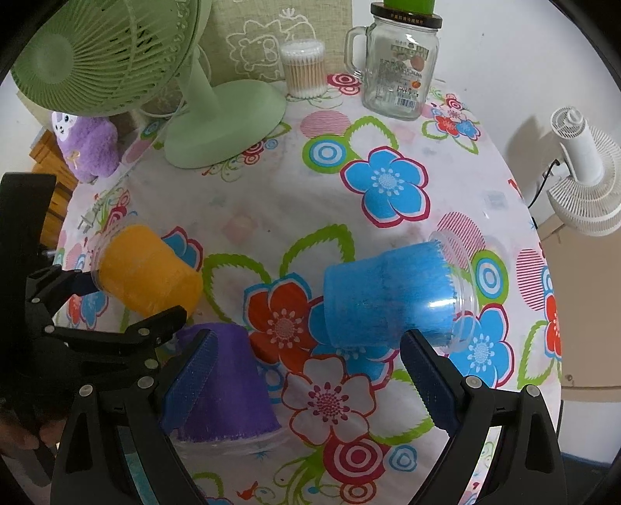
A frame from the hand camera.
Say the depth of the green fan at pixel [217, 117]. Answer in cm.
That's 23.4 centimeters.
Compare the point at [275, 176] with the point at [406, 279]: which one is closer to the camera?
The point at [406, 279] is nearer.
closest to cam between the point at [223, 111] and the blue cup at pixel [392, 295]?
I'd say the blue cup at pixel [392, 295].
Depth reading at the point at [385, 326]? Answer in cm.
It's about 11.7 centimeters away.
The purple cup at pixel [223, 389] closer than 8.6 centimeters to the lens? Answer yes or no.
no
